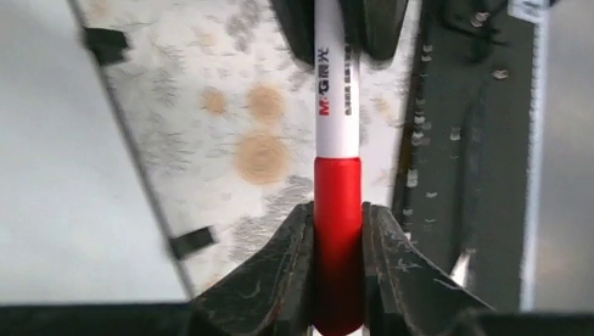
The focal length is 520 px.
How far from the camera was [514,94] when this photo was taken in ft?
1.550

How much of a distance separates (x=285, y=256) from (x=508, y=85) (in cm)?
43.2

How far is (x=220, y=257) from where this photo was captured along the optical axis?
38.1 cm

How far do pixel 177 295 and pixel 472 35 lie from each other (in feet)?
1.103

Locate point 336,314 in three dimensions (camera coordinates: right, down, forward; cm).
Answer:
(0.9, 3.4, 12.1)

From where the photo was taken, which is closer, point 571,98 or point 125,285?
point 125,285

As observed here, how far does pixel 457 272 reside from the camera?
42.6 cm

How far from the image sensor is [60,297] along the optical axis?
10.53 inches

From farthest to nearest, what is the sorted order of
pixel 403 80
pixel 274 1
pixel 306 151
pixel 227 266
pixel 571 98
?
pixel 571 98 → pixel 403 80 → pixel 306 151 → pixel 227 266 → pixel 274 1

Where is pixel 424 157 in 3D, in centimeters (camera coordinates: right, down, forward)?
(10.9, -0.9, 43.7)

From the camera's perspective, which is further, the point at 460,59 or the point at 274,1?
the point at 460,59

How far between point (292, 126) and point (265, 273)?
323 mm

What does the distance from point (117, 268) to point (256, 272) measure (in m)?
0.234

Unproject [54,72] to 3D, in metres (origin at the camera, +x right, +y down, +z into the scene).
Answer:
(-0.140, -0.056, 0.317)

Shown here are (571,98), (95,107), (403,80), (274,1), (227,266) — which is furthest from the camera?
(571,98)

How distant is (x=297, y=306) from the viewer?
0.079m

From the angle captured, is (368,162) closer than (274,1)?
No

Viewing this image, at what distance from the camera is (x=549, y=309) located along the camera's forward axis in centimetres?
44.3

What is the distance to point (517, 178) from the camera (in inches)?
18.03

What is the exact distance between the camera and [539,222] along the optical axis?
1.501 ft

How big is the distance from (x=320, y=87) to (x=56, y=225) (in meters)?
0.213

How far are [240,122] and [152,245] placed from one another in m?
0.115

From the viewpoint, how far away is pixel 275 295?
3.23 inches
